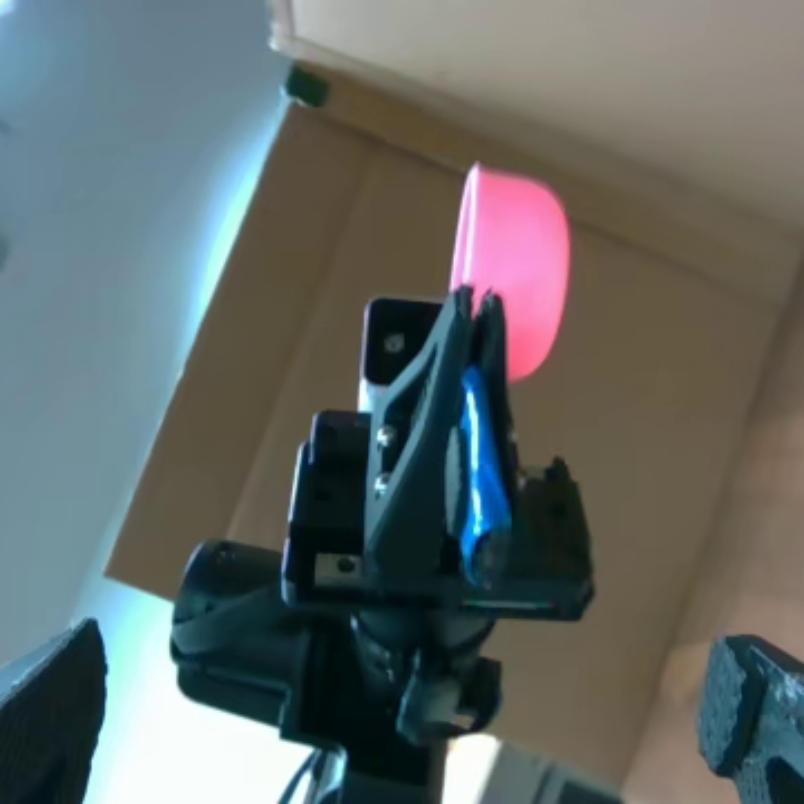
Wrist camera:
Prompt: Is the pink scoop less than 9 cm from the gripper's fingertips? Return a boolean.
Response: False

